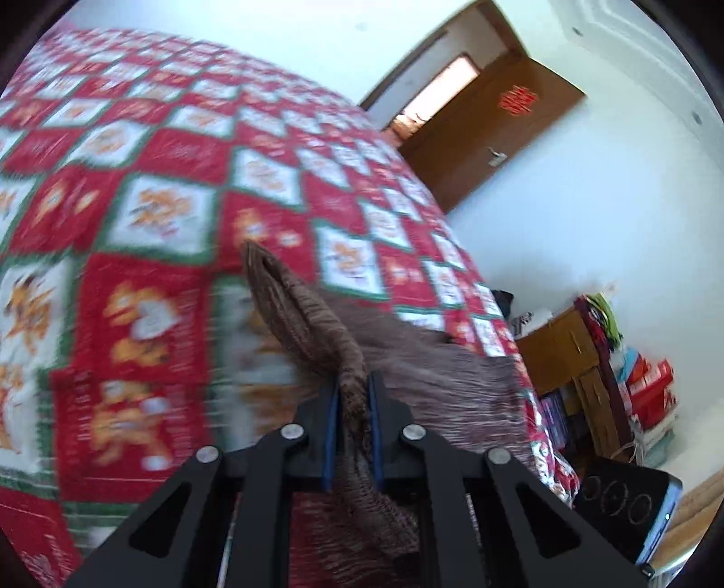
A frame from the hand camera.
distance camera to pixel (407, 433): 7.6 cm
further back: pixel (324, 245) or pixel (566, 240): pixel (566, 240)
pixel (433, 382) depth: 21.2 cm
pixel (333, 529) distance from lens: 9.6 cm
farther from lens, pixel (502, 144) or pixel (293, 208): pixel (502, 144)
measured distance pixel (566, 240) to pixel (293, 208): 189.2 cm
